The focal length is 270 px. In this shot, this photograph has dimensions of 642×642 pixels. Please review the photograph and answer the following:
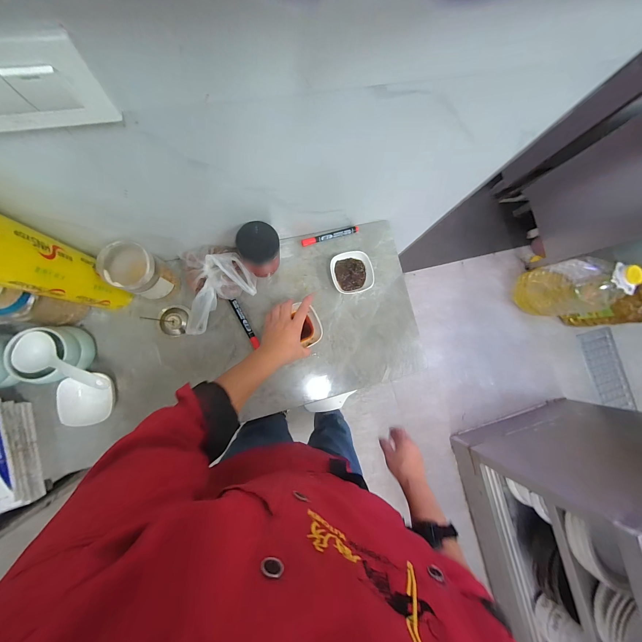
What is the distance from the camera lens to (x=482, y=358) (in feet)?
5.13

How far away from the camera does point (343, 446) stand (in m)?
0.83

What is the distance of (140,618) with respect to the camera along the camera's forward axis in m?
0.14

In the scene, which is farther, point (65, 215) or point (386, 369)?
point (386, 369)

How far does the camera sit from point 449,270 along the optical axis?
156.0 cm

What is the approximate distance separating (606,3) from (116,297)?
0.89m

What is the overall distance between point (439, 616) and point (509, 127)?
701mm

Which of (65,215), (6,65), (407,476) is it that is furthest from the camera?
(407,476)

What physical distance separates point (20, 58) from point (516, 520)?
72.44 inches

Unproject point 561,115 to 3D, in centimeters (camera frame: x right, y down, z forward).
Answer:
(39.4, -33.8, 44.7)

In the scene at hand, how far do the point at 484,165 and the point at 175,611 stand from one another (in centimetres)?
78.1

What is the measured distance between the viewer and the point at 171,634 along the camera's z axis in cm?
13.8

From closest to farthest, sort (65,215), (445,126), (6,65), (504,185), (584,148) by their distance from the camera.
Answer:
(6,65)
(65,215)
(445,126)
(584,148)
(504,185)

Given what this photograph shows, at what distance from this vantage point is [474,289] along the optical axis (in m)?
1.59

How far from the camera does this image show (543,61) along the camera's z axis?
42.0 cm

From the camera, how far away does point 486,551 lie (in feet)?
4.44

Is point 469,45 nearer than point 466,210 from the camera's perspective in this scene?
Yes

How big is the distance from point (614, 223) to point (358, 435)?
4.749 ft

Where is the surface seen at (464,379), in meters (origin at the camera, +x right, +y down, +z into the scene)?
(0.803, 0.330, 1.522)

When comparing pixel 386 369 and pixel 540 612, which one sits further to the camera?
pixel 540 612

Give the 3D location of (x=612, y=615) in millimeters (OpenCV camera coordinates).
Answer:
(921, 930, 860)

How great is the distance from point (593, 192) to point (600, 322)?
0.69m

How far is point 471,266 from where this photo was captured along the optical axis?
158.6 cm
